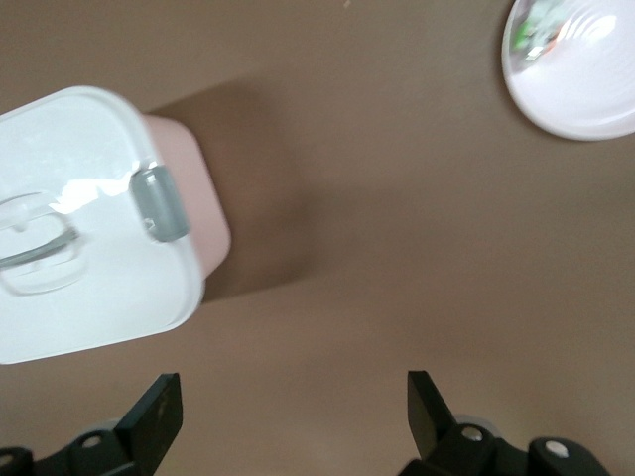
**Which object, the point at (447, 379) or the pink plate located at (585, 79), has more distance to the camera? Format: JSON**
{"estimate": "point at (447, 379)"}

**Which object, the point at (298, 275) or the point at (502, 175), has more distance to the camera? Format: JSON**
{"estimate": "point at (298, 275)"}

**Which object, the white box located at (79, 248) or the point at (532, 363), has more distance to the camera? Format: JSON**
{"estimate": "point at (532, 363)"}

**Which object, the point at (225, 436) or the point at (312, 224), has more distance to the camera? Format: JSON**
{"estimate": "point at (225, 436)"}

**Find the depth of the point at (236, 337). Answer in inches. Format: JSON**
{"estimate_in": 21.5}

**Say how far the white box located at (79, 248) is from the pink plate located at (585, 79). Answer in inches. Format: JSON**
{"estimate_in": 20.5}

